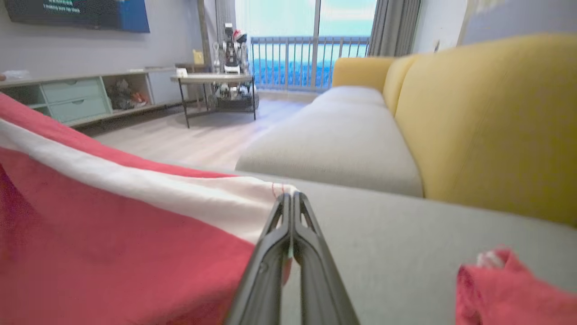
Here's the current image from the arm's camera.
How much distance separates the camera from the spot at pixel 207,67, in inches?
Approx. 120.2 inches
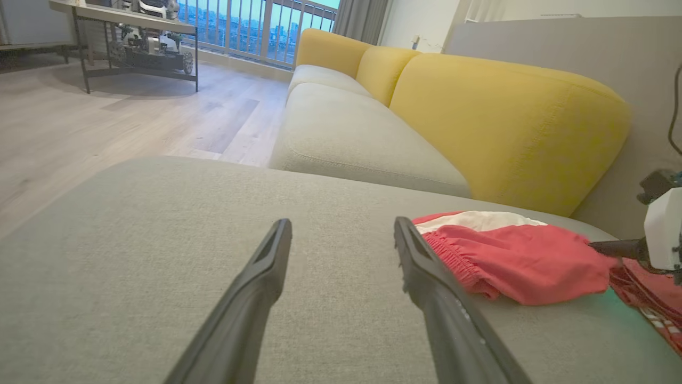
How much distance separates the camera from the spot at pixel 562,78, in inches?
Approx. 24.7 inches
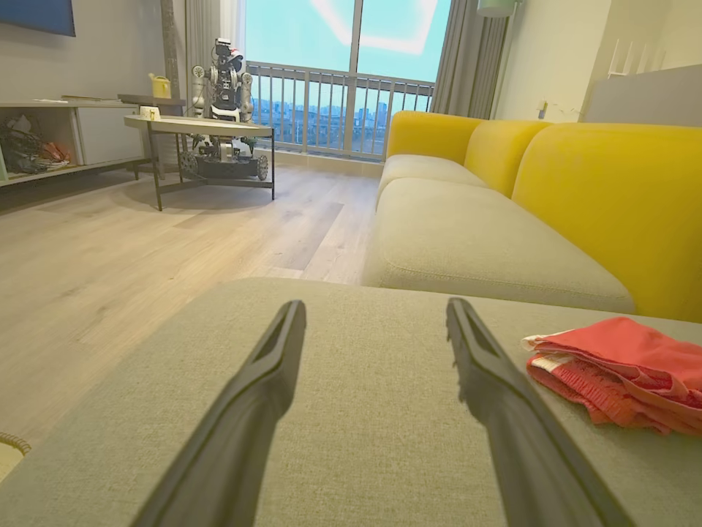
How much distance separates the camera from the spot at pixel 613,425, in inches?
Approx. 11.3 inches
